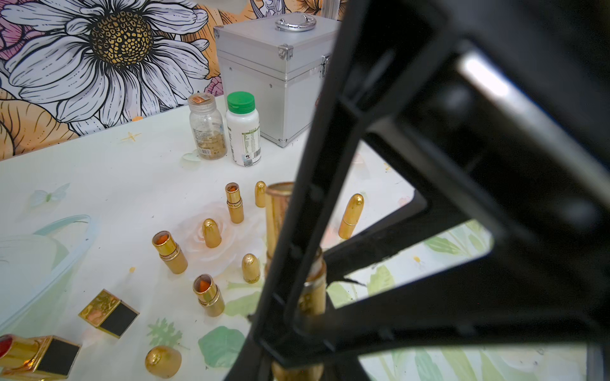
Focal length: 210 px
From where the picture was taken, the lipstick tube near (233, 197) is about 0.267 m away.
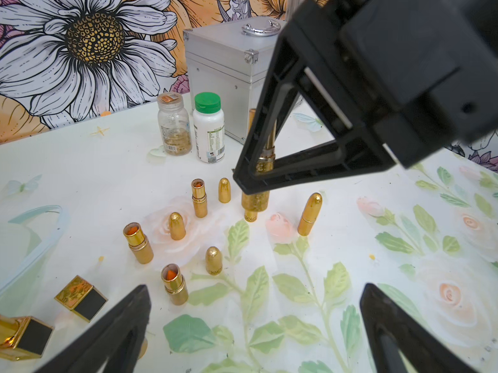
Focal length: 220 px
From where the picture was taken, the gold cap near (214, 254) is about 0.246 m away.
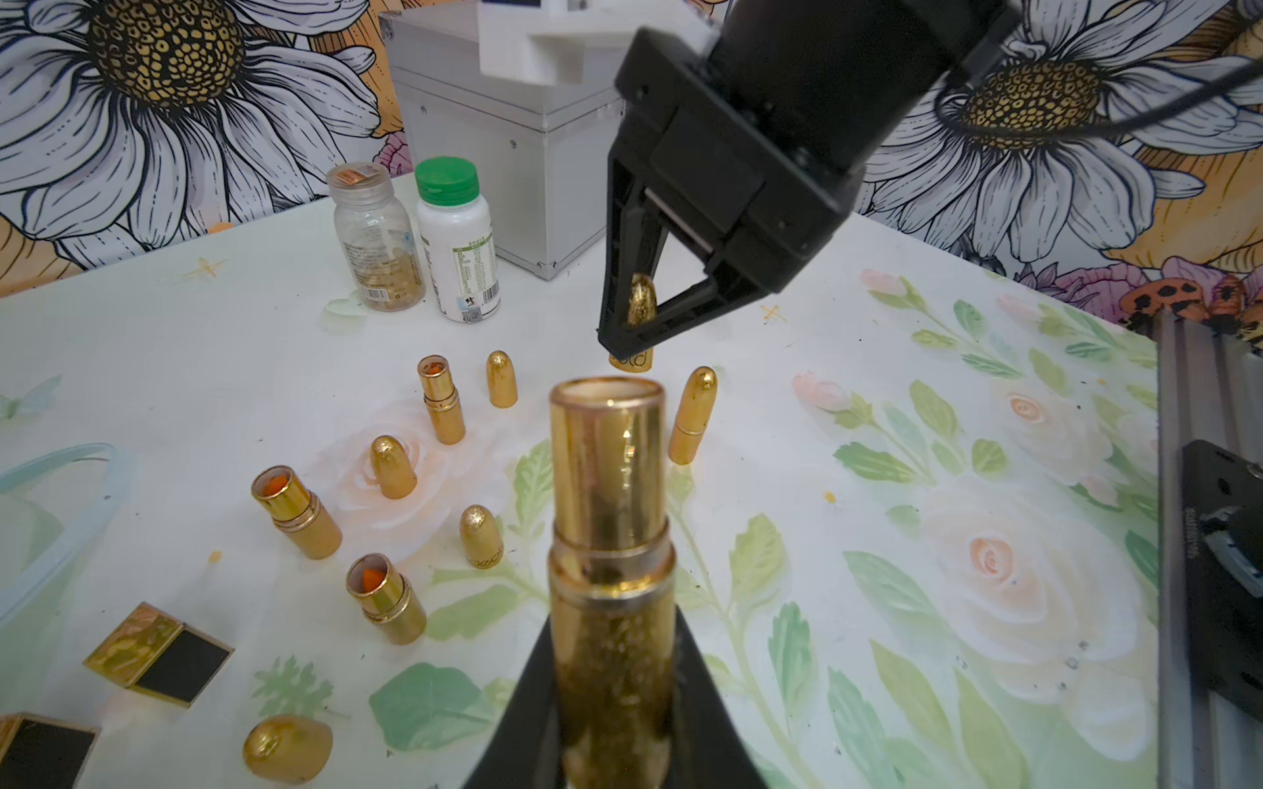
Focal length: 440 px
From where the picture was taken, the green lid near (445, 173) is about 0.297 m away.
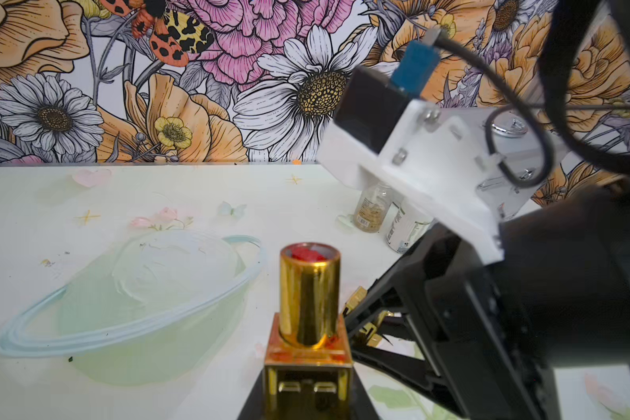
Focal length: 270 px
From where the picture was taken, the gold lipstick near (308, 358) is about 0.069 m away.
